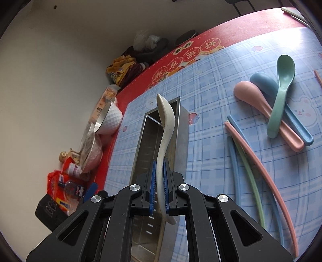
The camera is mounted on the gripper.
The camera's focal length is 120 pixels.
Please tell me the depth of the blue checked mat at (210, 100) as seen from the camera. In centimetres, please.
20.2
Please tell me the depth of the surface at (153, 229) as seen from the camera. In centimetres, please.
16.8
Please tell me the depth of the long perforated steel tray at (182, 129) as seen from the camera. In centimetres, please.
19.1
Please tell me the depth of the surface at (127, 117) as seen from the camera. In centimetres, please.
45.2
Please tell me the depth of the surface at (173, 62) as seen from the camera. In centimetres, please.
38.2
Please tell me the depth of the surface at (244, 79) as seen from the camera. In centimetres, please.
16.1
